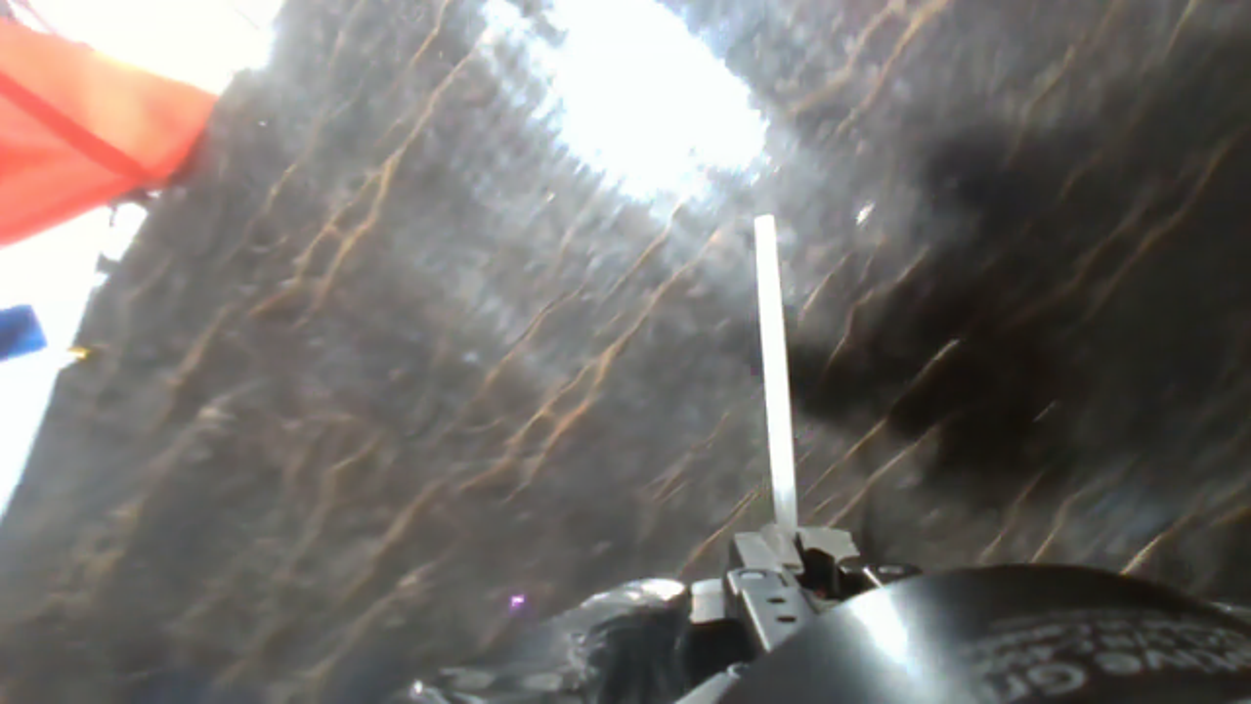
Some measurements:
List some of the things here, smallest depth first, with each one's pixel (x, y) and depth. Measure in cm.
- red fabric: [81, 130]; 45.8 cm
- blue object: [22, 333]; 50.1 cm

